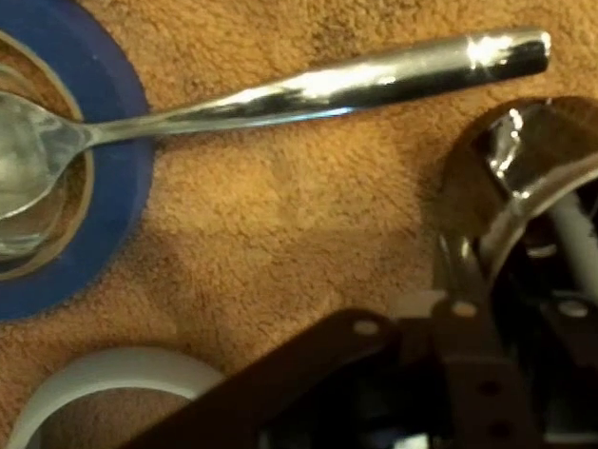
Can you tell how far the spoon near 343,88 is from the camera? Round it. Roughly 21 centimetres from the viewpoint.
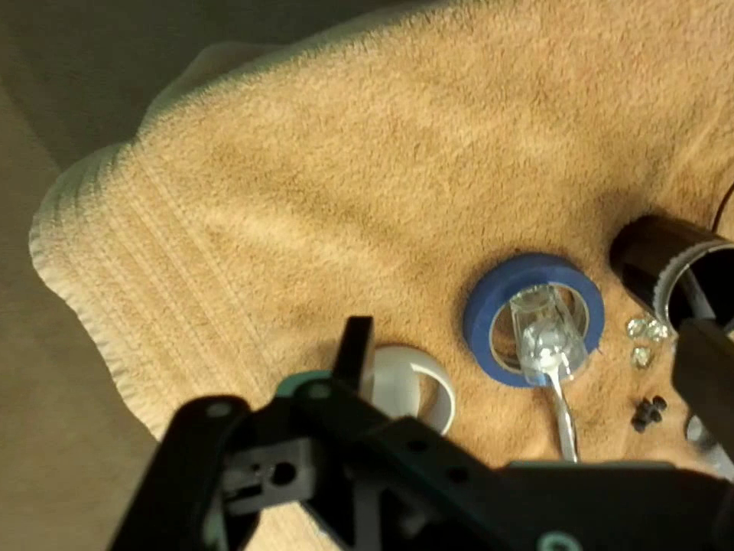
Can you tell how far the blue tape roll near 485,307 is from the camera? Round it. Roughly 40 centimetres from the viewpoint.
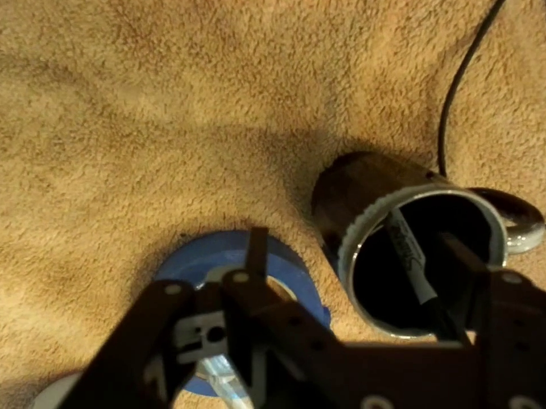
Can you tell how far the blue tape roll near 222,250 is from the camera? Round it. Roughly 23 centimetres from the viewpoint.
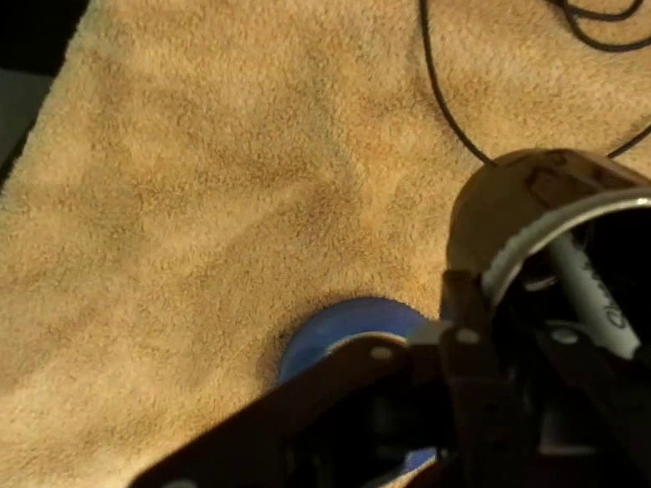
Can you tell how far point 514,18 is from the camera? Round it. Roughly 33 centimetres from the viewpoint.
